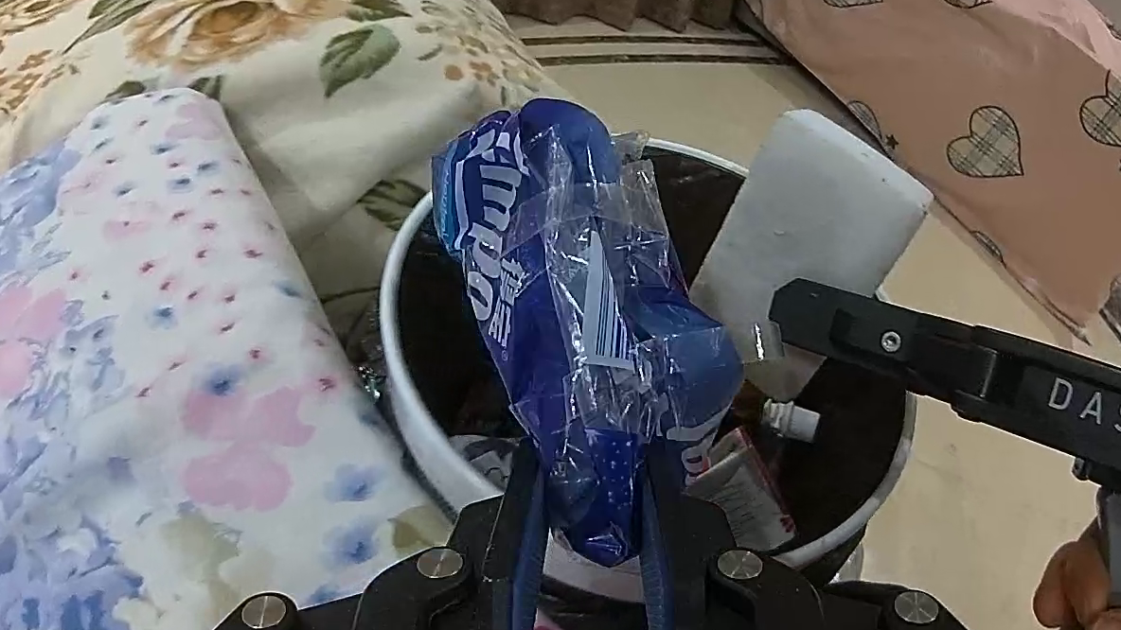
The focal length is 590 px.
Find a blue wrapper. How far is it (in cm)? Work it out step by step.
Pixel: (547, 212)
Opposite edges: (495, 361), (685, 288)
Span in the image = √((685 − 495)² + (361 − 288)²) = 204 px
Real span ≈ 4.1 cm
Distance = focal length × real span ÷ span in the image = 590 × 4.1 ÷ 204 = 11.9 cm
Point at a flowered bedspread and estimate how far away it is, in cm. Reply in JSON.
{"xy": [116, 426], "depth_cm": 15.7}
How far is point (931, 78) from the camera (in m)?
1.171
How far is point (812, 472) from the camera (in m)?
0.232
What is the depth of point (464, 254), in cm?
12.2
